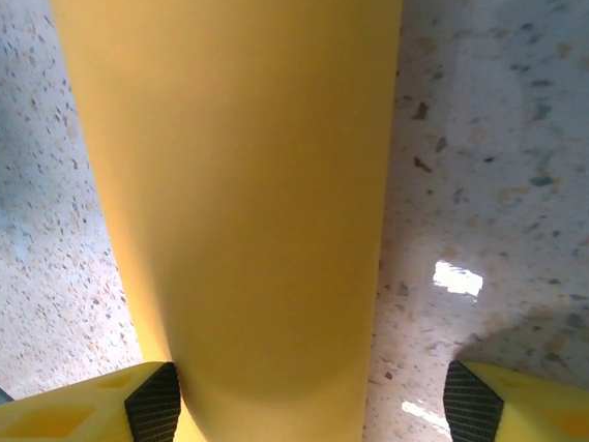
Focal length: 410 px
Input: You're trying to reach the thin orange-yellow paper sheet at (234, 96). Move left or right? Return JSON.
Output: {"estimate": "left"}
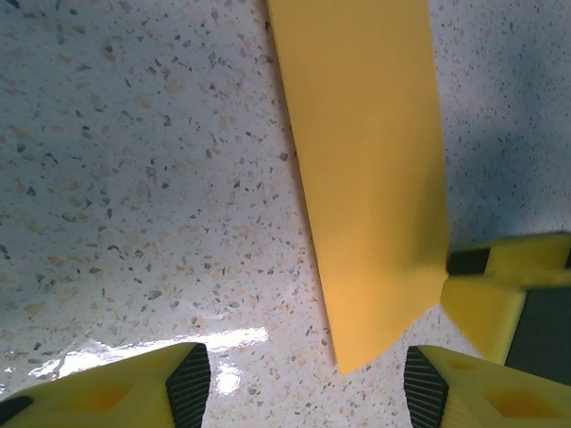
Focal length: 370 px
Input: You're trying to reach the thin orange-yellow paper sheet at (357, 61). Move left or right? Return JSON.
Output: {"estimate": "right"}
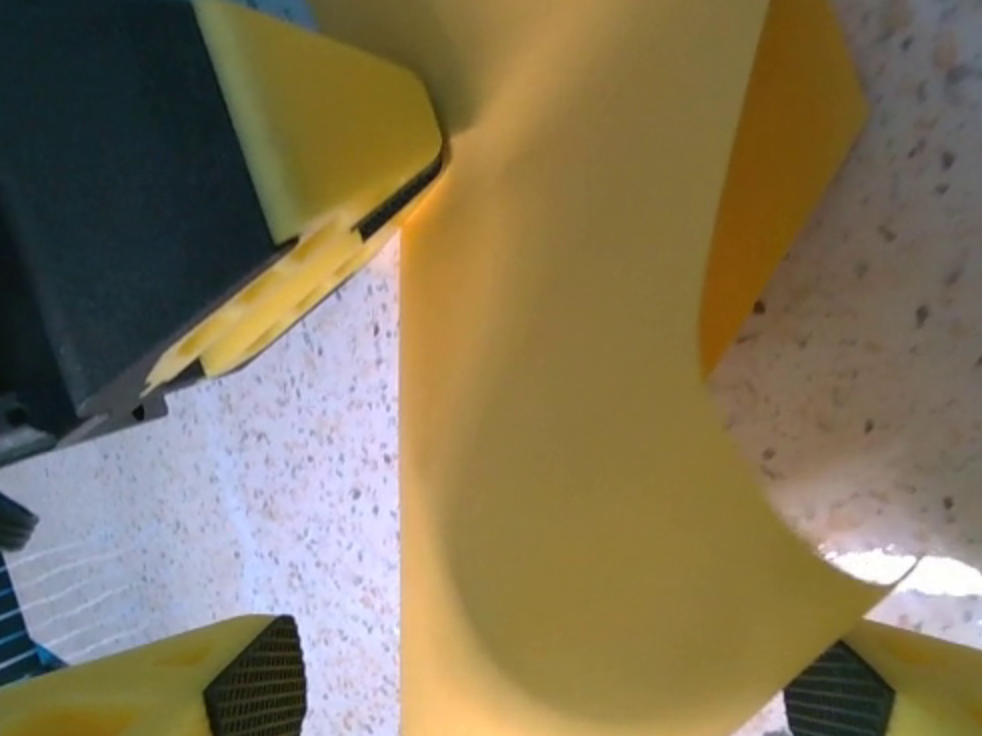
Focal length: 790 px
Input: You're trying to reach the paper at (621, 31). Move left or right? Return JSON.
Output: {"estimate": "right"}
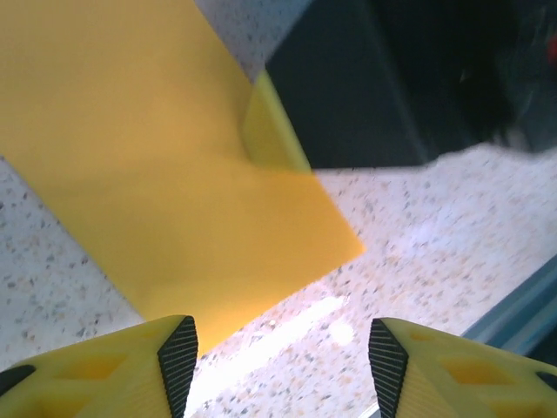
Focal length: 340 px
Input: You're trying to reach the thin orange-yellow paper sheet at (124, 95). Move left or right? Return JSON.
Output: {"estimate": "left"}
